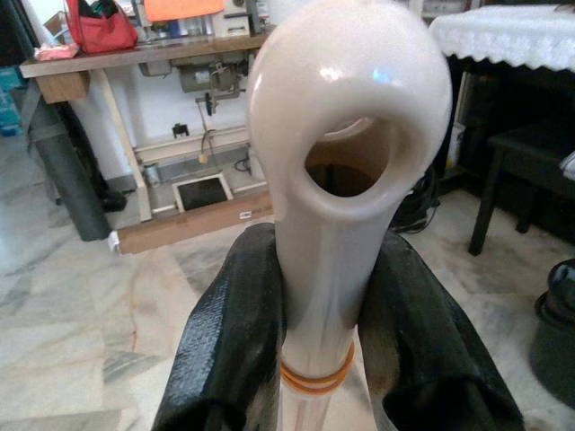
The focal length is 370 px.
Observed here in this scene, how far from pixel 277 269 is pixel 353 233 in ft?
0.066

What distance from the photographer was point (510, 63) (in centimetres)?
100.7

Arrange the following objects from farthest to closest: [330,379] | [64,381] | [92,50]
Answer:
1. [92,50]
2. [64,381]
3. [330,379]

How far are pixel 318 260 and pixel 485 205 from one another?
1.225 metres

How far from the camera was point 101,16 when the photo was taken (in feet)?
3.770

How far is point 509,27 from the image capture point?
0.996 meters

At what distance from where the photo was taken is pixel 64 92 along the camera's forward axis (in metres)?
1.143

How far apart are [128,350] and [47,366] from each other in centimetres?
21.3

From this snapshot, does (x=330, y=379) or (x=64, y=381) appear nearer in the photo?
(x=330, y=379)

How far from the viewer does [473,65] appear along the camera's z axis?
1112 millimetres

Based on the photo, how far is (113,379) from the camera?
3.078 ft

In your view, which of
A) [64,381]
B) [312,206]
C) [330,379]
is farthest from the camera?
[64,381]

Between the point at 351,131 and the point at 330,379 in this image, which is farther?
the point at 330,379

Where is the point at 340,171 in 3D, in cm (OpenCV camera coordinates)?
(0.9, -0.8, 6.8)

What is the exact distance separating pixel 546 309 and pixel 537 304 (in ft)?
0.115

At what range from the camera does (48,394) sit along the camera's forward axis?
918 mm

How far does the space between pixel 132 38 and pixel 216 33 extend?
0.290 metres

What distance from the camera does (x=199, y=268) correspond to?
1.252 m

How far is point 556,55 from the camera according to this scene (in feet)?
2.997

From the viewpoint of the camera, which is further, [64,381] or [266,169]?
[64,381]

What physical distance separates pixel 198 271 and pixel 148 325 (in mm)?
239

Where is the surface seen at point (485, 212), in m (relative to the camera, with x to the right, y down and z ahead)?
(0.612, -0.005, 1.145)

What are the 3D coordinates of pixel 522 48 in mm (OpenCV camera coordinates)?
(620, -442, 976)
